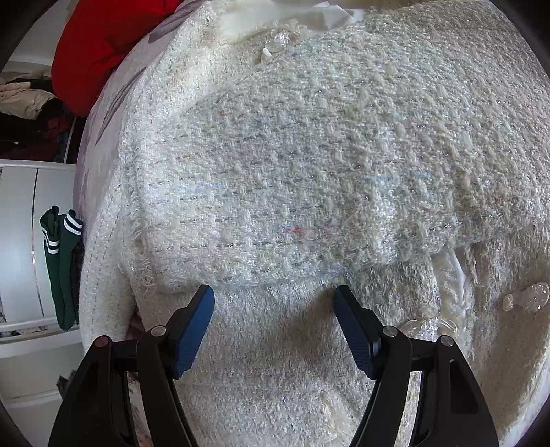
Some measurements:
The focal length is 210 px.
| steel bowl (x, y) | No steel bowl in view |
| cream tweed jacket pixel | x=309, y=154 |
